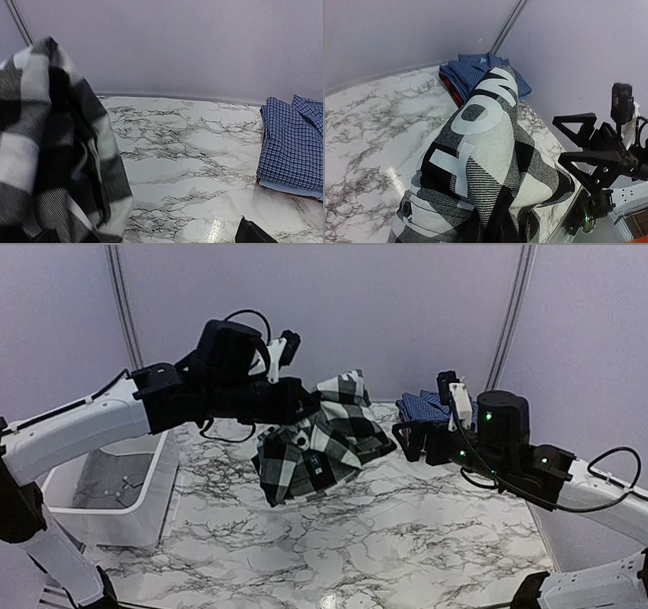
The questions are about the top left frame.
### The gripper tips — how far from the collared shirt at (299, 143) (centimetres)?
33.7 centimetres.

